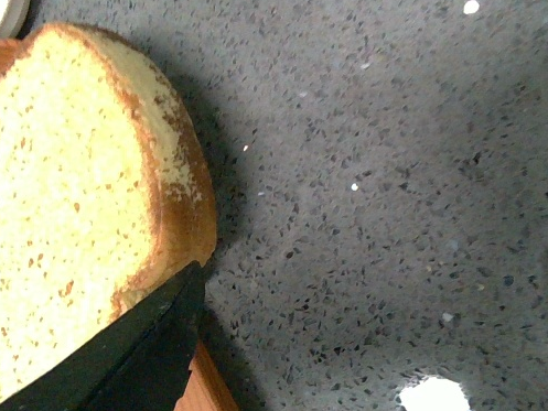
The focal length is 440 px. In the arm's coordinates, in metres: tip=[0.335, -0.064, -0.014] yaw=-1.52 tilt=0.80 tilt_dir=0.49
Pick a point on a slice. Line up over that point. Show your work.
Slice: pixel (99, 193)
Going straight down, the gripper lands at: (408, 269)
Offset right in the picture ≈ -0.079 m
Offset up in the picture ≈ 0.020 m
Picture right, in the arm's axes = (cos(yaw), sin(yaw)) = (cos(-1.52), sin(-1.52)) = (0.051, -0.999)
Picture up, in the arm's axes = (-sin(yaw), cos(yaw)) = (0.999, 0.051)
Move = offset right · picture right + offset up · picture up = -0.079 · (0.051, -0.999) + 0.020 · (0.999, 0.051) = (0.016, 0.080) m
New position = tip + move = (0.335, -0.064) + (0.016, 0.080) = (0.351, 0.016) m
Distance to move = √(0.016² + 0.080²) = 0.082 m
Lined up before moving (within 0.02 m)? 0.082 ≥ 0.02, so no
